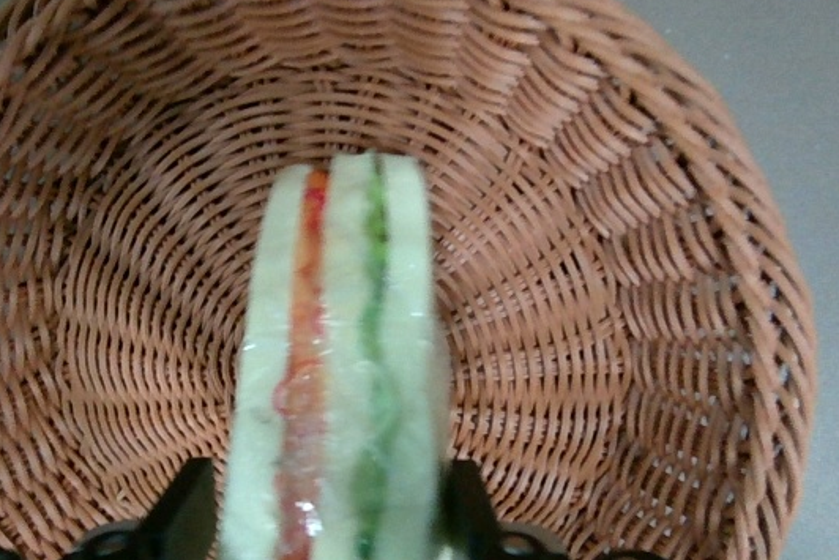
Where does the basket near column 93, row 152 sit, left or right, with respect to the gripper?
left

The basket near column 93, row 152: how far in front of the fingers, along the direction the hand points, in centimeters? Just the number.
6.7

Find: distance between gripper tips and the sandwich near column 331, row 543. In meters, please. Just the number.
0.032

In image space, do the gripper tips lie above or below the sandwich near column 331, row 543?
above

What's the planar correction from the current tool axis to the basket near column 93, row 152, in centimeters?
left: 8.8 and up: 9.0

